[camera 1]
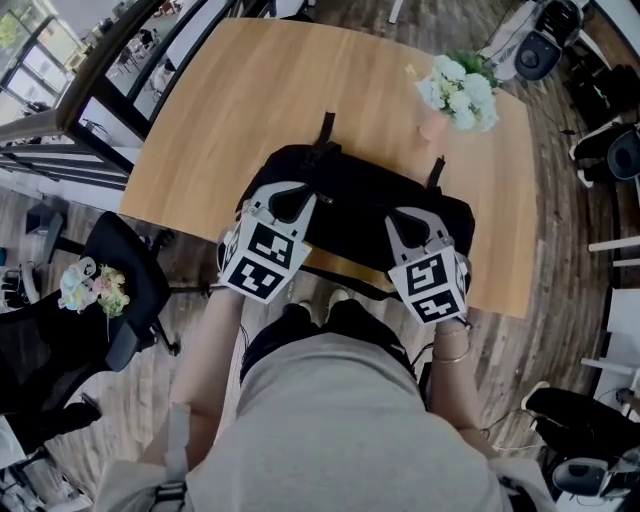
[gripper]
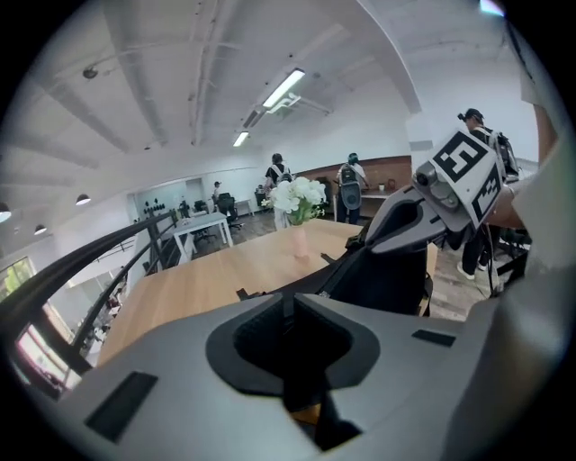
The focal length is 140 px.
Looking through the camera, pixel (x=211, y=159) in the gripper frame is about 4.49 meters away.
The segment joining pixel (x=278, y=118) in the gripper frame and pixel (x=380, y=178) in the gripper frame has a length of 3.23 meters.
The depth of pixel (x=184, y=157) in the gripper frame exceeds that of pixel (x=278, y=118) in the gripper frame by 0.65 meters.
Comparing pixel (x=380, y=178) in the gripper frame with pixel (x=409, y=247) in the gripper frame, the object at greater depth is pixel (x=380, y=178) in the gripper frame.
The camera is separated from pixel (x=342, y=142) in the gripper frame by 2.75 meters.
